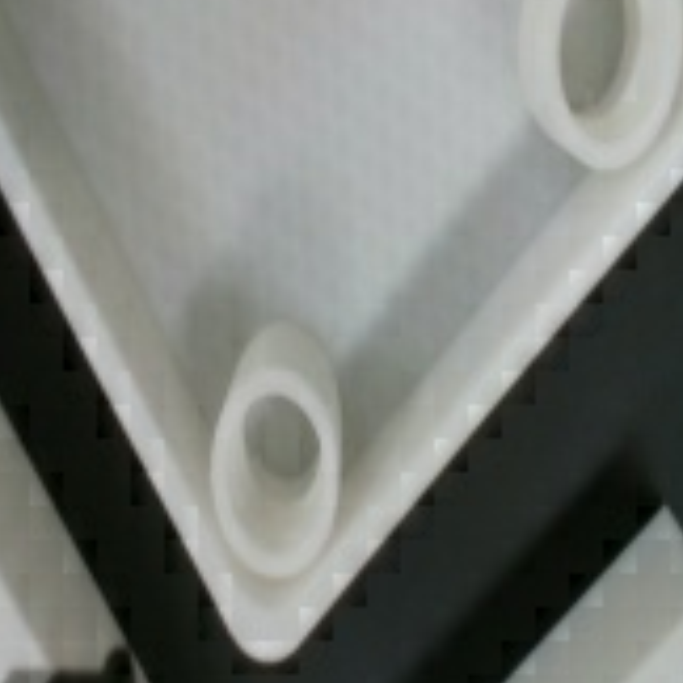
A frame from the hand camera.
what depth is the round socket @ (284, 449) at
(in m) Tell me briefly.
Around 0.198 meters.
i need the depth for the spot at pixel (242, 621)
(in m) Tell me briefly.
About 0.180 meters from the camera.
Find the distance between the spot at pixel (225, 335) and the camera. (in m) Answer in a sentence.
I'd say 0.193 meters.
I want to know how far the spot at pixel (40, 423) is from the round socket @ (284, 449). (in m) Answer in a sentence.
That's roughly 0.070 meters.
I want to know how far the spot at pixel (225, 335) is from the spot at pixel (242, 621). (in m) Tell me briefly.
About 0.046 meters, straight-line.
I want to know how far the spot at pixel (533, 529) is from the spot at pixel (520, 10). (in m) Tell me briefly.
About 0.087 meters.
